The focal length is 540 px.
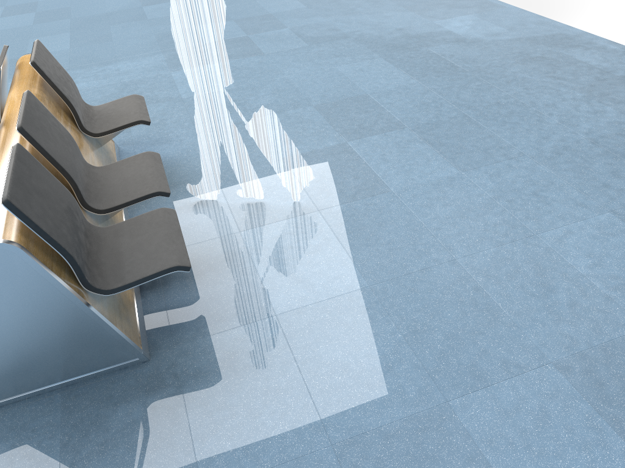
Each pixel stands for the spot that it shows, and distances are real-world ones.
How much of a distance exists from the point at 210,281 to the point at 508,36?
14.2 ft

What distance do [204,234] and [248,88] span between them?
7.26ft

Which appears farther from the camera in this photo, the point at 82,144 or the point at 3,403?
the point at 82,144

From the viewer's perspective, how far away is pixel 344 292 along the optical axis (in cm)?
269

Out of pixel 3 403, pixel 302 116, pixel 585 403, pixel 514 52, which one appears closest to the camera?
pixel 585 403

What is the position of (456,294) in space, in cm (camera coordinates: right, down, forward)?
(69, 29, 262)

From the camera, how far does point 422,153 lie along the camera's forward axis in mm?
3731

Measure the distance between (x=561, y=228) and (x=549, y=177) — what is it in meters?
0.55

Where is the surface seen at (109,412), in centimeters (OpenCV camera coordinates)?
(-83, 73, 223)

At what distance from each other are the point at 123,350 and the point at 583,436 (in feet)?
6.13

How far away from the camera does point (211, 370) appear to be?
2.36 m

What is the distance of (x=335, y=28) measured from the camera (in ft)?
20.2

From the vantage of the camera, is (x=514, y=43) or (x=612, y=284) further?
(x=514, y=43)

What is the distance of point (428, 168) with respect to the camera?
11.7ft

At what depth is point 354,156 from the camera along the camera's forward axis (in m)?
3.77

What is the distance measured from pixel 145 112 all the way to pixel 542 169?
265 cm

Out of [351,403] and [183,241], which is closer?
[351,403]

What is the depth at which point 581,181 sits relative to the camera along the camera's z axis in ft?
10.9

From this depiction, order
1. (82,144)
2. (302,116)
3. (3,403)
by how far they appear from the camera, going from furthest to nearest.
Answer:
(302,116)
(82,144)
(3,403)

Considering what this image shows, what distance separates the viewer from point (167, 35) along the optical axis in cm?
646

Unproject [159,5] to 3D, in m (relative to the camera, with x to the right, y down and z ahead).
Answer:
(-2.17, -3.25, 7.69)

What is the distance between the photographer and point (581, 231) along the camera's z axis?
293cm

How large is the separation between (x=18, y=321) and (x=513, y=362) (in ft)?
6.55
